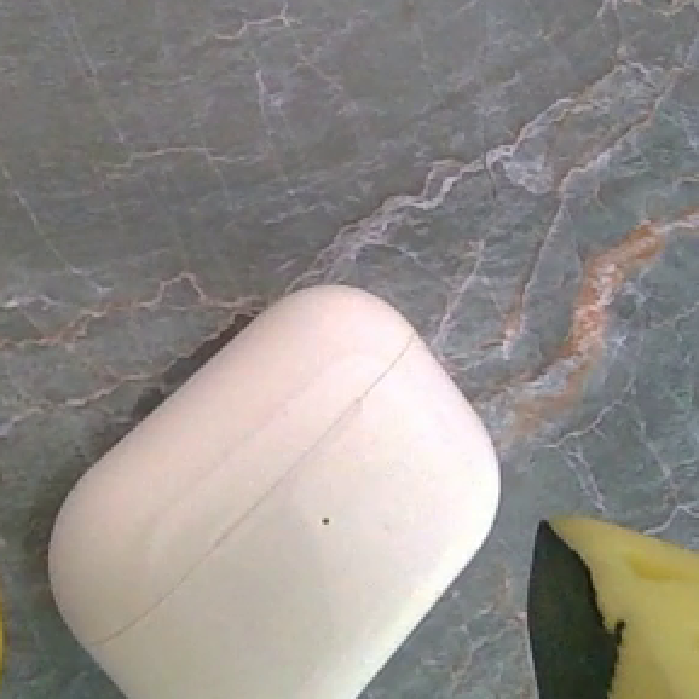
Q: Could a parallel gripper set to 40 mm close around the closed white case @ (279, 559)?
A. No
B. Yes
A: A
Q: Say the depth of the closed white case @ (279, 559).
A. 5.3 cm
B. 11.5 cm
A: B
